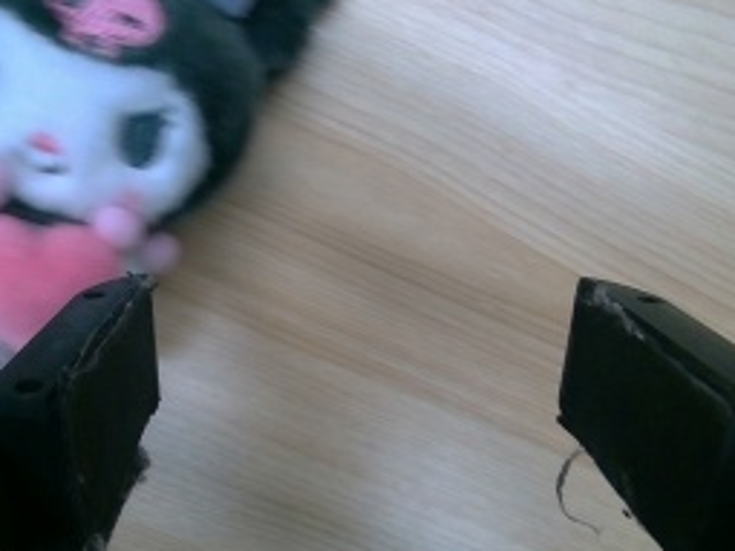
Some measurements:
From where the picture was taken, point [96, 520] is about 7.1 centimeters away.
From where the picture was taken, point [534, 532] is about 17.6 centimeters away.
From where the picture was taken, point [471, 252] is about 16.9 centimeters away.
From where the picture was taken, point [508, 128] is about 16.8 centimeters away.
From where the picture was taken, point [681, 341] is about 8.1 centimeters away.
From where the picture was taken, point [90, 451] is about 7.0 centimeters away.
